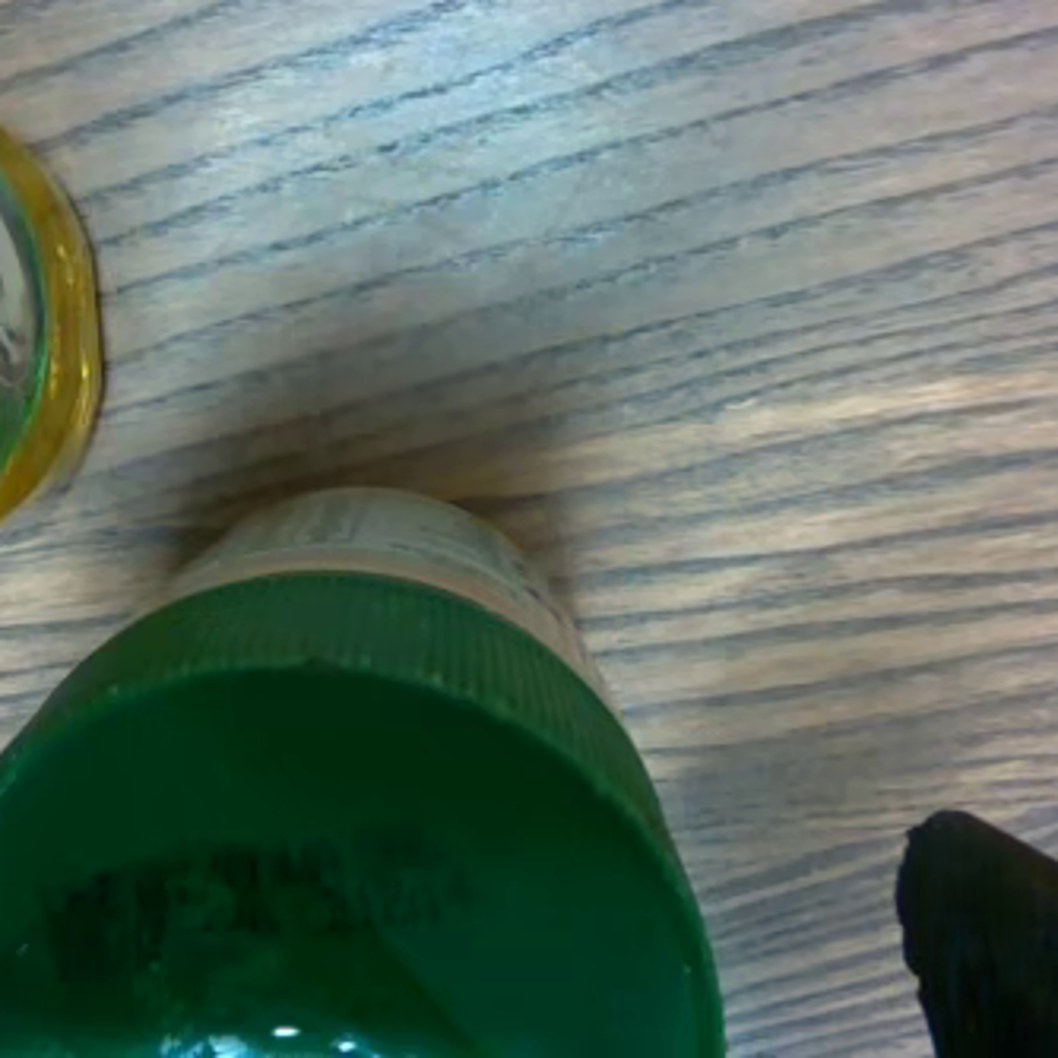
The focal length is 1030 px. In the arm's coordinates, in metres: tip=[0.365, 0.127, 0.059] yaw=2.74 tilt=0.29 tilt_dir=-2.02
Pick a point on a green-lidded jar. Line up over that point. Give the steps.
Green-lidded jar: at (305, 847)
Going straight down, the gripper lands at: (410, 860)
Gap right in the image ~ -0.008 m
Gap up in the image ~ 0.009 m
Image right, in the arm's axes = (cos(yaw), sin(yaw)) = (cos(2.74), sin(2.74)) = (-0.920, 0.391)
Image up, in the arm's axes = (-sin(yaw), cos(yaw)) = (-0.391, -0.920)
Move = gap right * image right + gap up * image up = -0.008 * (-0.920, 0.391) + 0.009 * (-0.391, -0.920) = (0.004, -0.011) m
Target = tip + move = (0.365, 0.127) + (0.004, -0.011) = (0.369, 0.116) m
Distance to move = sqrt(0.004**2 + (-0.011)**2) = 0.012 m
Already lined up (within 0.02 m)? 0.012 < 0.02, so yes
